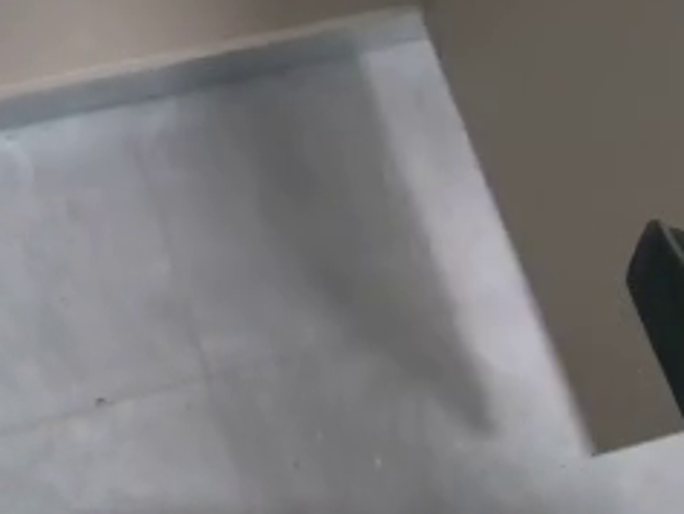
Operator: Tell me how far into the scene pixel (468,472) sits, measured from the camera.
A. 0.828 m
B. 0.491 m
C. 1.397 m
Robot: A
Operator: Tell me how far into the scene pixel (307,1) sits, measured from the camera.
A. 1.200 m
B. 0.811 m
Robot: B
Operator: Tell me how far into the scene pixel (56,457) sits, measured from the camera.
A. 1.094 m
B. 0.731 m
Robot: B
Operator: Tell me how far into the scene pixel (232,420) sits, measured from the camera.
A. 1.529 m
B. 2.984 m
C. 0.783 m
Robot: C
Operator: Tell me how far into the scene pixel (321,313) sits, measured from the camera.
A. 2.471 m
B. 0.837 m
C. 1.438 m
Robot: B
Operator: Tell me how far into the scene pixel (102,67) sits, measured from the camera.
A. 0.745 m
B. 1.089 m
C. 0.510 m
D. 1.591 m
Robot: A
